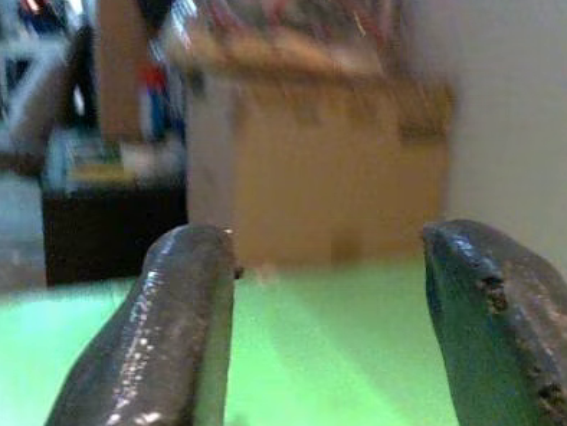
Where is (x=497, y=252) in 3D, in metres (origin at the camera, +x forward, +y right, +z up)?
(0.078, 0.029, -0.005)

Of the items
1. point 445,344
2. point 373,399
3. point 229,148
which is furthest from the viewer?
point 229,148

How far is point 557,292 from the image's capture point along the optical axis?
70 mm

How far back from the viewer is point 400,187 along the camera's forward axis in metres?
0.796

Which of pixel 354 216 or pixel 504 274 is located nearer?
pixel 504 274

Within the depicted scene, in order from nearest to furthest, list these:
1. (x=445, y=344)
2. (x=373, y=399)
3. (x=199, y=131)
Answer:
(x=445, y=344), (x=373, y=399), (x=199, y=131)

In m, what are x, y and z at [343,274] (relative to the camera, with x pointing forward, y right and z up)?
(0.773, 0.079, -0.080)

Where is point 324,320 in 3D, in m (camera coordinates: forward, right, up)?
(0.645, 0.046, -0.117)

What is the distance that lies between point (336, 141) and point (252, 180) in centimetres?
11.9

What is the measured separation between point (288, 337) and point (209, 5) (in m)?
0.497

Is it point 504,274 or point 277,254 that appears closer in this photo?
point 504,274

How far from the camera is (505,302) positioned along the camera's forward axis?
70 millimetres

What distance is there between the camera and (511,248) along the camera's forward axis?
0.080 meters

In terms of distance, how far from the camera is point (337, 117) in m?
0.735

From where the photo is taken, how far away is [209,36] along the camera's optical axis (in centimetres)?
83.8

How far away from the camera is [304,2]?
0.765m

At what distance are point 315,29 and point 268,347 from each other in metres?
0.433

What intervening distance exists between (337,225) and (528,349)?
0.718 metres

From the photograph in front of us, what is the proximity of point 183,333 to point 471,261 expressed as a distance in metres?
0.039

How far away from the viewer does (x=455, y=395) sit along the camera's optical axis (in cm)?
9.0

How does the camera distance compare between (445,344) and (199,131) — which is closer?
(445,344)

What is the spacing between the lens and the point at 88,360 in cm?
6.5

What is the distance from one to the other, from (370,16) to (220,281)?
0.843 metres
